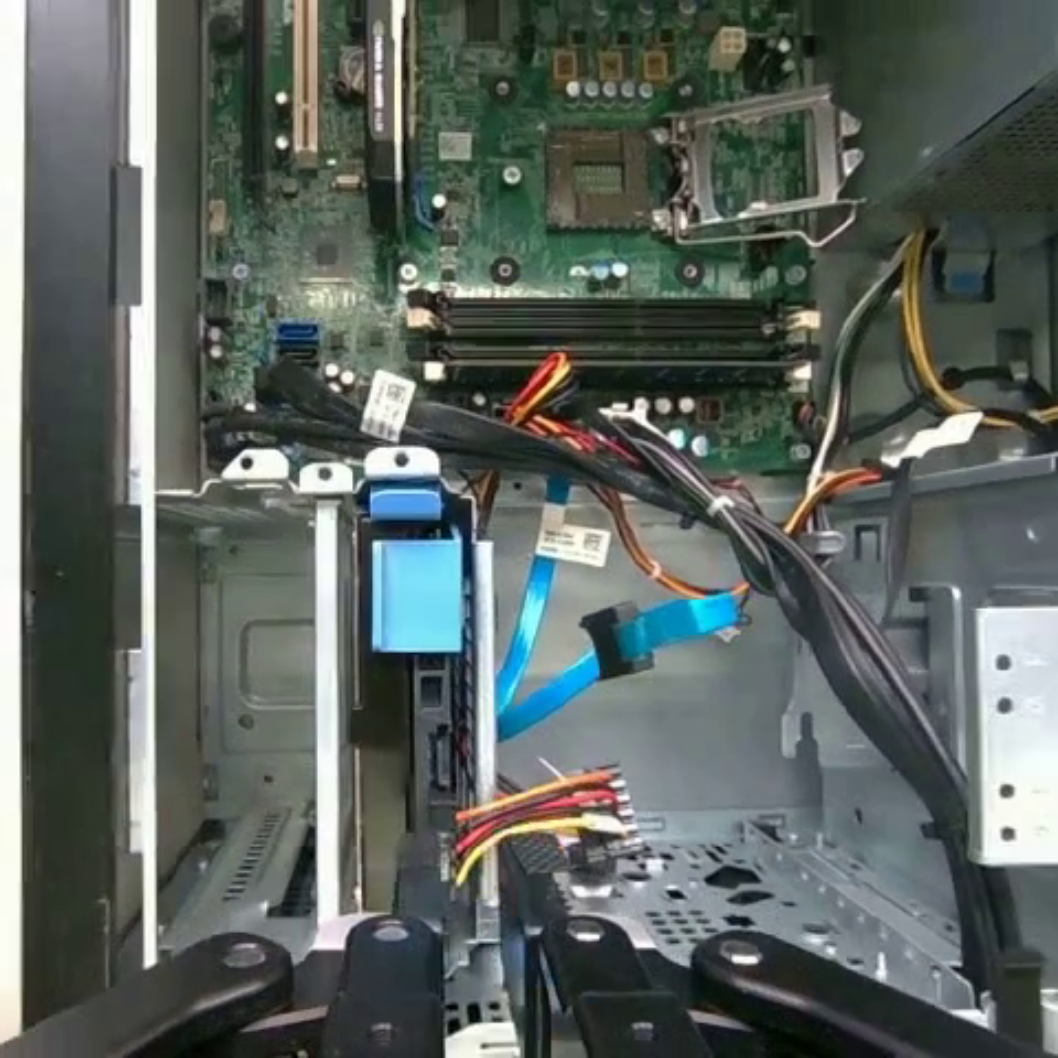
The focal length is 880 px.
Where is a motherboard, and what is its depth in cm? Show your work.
Location: (446, 177)
Edges: (206, 235), (768, 235)
Span in the image = 768 - 206 = 562 px
Physical span ≈ 22.2 cm
Distance from the camera = focal length * physical span / span in the image = 880 * 22.2 / 562 = 34.8 cm
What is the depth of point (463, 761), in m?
0.212
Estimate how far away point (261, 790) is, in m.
0.353
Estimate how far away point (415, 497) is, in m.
0.199
